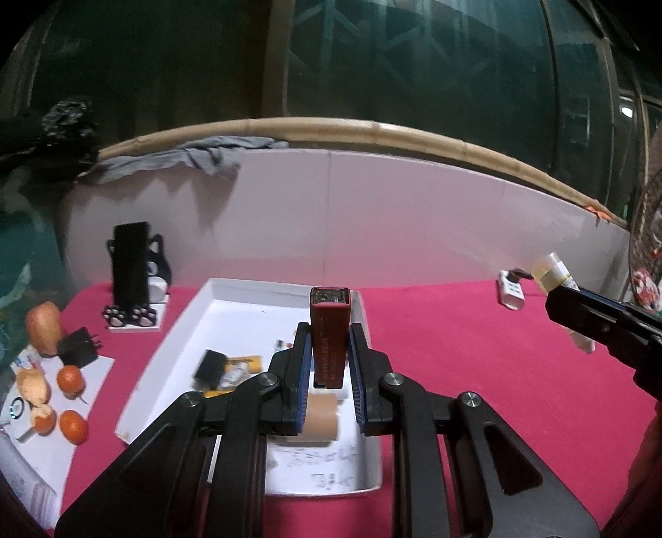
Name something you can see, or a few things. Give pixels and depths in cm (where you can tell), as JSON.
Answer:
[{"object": "black adapter", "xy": [79, 346]}, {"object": "black plug", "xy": [210, 367], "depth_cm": 24.9}, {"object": "red rectangular block", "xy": [330, 331], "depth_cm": 11.1}, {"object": "bottle", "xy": [555, 275]}, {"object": "black cat-shaped phone stand", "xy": [135, 277], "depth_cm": 31.7}, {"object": "red cloth", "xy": [476, 373], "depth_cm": 29.5}]

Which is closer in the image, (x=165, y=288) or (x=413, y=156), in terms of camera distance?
(x=165, y=288)

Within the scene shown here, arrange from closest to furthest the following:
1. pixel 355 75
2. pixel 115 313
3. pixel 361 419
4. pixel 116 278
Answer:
pixel 361 419 → pixel 115 313 → pixel 116 278 → pixel 355 75

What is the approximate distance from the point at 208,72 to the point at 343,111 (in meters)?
0.33

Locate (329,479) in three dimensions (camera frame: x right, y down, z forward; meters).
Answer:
(0.002, 0.194, 0.178)

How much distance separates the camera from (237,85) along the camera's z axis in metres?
0.40

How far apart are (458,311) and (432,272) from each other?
107mm

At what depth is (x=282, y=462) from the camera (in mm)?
189

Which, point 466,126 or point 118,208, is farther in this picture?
point 466,126

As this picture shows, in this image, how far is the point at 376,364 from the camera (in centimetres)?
9.0

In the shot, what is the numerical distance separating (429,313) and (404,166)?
0.848 feet

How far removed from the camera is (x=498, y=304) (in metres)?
0.45

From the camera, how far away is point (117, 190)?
12.69 inches

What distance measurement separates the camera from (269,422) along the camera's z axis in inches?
2.56

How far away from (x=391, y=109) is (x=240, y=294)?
1.774 feet

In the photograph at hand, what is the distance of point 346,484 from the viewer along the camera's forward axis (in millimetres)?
173

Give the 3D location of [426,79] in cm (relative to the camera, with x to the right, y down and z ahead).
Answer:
(26.2, -50.6, 49.5)

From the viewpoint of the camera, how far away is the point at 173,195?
0.35m
